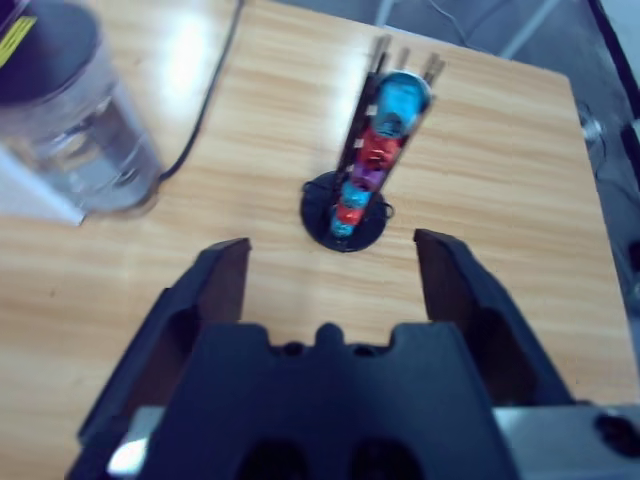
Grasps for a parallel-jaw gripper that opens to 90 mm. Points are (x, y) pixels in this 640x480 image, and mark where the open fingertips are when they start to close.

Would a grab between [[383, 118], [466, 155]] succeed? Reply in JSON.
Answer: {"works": false, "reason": "finger_hits_object"}

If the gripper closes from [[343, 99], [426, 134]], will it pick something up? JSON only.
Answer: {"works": true}

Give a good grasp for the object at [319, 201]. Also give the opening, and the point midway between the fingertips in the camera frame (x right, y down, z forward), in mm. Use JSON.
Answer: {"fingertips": [[348, 79], [428, 117]], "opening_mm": 61, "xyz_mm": [41, -107, 204]}

